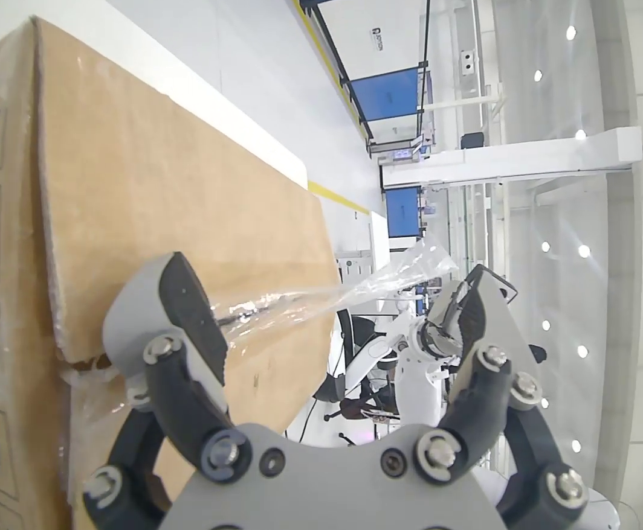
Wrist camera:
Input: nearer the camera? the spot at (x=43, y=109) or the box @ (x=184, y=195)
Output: Out of the spot at (x=43, y=109) and the box @ (x=184, y=195), closest to the camera is the spot at (x=43, y=109).
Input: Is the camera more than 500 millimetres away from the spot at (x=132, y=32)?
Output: no
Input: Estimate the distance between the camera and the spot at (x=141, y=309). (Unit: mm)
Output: From where the picture was taken, the spot at (x=141, y=309) is about 84 millimetres away.
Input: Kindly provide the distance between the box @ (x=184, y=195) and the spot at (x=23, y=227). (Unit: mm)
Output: A straight line from the box @ (x=184, y=195) to the spot at (x=23, y=227) would be 70 millimetres long.
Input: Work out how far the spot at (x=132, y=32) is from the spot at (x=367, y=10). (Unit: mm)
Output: The spot at (x=132, y=32) and the spot at (x=367, y=10) sit about 3264 millimetres from each other.
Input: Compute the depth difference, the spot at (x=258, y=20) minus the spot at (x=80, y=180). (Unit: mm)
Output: The front-to-back separation from the spot at (x=80, y=180) back to the spot at (x=258, y=20) is 1683 millimetres.
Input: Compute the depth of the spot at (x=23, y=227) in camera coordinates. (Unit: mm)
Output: The estimated depth of the spot at (x=23, y=227) from the camera is 92 millimetres.
